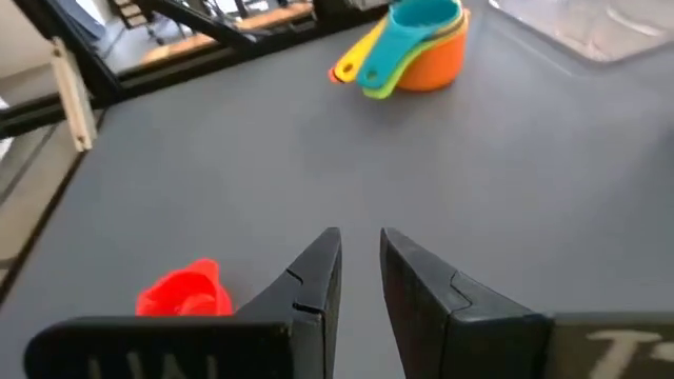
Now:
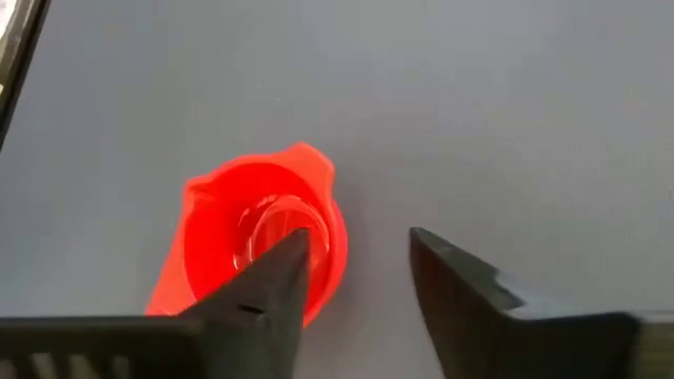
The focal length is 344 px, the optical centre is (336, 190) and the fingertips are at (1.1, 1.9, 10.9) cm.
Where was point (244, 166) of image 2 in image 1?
[174, 277]
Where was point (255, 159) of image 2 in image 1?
[180, 271]
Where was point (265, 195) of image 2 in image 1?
[185, 297]
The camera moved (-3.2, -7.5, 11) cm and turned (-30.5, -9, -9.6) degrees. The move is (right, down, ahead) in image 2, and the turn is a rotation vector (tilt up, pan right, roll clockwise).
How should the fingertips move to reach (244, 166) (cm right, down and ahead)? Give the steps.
Match in image 1: (174, 277)
Lens distortion: small
With the camera's turn undone = (174, 277) rotated by (30.5, 9, 9.6) degrees = (237, 67)
Shift in y = 67 − 166 = -99 px
Pixels from centre = 67 − 190 = -123 px
Depth = (focal length × move down − pixels from centre × move ahead) ÷ shift = (344 × (-7.5) − (-123) × 11) ÷ (-99) = (-2580 − (-1353)) ÷ (-99) = -1227 ÷ (-99) = 12.4 cm
Right of the camera = (x − centre x) × depth ÷ focal length = (244 − 336) × 12.4 ÷ 344 = -3.3 cm
Down from the camera = (y − centre y) × depth ÷ focal length = (166 − 190) × 12.4 ÷ 344 = -0.9 cm
From the fingertips = (right, down, depth) − fingertips = (-3.3, -0.9, 12.4) − (1.1, 1.9, 10.9) = (-4.4, -2.8, 1.5) cm
Would the fingertips close on that exact spot? no
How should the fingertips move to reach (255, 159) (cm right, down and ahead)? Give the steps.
Match in image 1: (180, 271)
Lens distortion: small
With the camera's turn undone = (180, 271) rotated by (30.5, 9, 9.6) degrees = (242, 62)
Shift in y = 62 − 159 = -97 px
Pixels from centre = 62 − 190 = -128 px
Depth = (focal length × move down − pixels from centre × move ahead) ÷ shift = (344 × (-7.5) − (-128) × 11) ÷ (-97) = (-2580 − (-1408)) ÷ (-97) = -1172 ÷ (-97) = 12.1 cm
Right of the camera = (x − centre x) × depth ÷ focal length = (255 − 336) × 12.1 ÷ 344 = -2.8 cm
Down from the camera = (y − centre y) × depth ÷ focal length = (159 − 190) × 12.1 ÷ 344 = -1.1 cm
From the fingertips = (right, down, depth) − fingertips = (-2.8, -1.1, 12.1) − (1.1, 1.9, 10.9) = (-3.9, -3.0, 1.2) cm
Would the fingertips close on that exact spot? no
